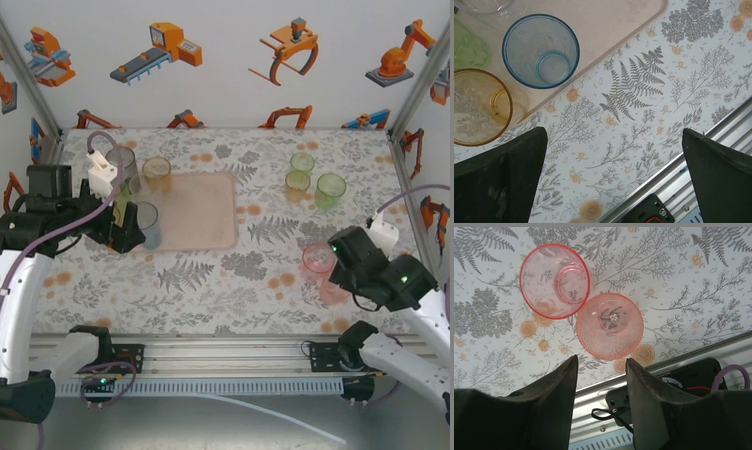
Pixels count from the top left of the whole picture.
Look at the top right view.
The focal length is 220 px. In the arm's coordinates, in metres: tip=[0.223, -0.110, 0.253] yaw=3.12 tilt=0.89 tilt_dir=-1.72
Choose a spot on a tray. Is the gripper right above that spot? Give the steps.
Tray: pixel (603, 3)
Going straight down, the gripper lands at: (594, 116)
Offset right in the picture: about 0.014 m
Offset up in the picture: about 0.200 m
Picture right, in the arm's axes = (cos(yaw), sin(yaw)) = (cos(3.12), sin(3.12)) = (-1.000, 0.022)
Picture up, in the arm's axes = (-sin(yaw), cos(yaw)) = (-0.022, -1.000)
Move = offset right * picture right + offset up * picture up = 0.014 * (-1.000, 0.022) + 0.200 * (-0.022, -1.000) = (-0.018, -0.200) m
New position = tip + move = (0.223, -0.110) + (-0.018, -0.200) = (0.205, -0.310) m
Distance to move = sqrt((-0.018)^2 + (-0.200)^2) = 0.201 m
Lined up (within 0.02 m)? 0.201 >= 0.02, so no
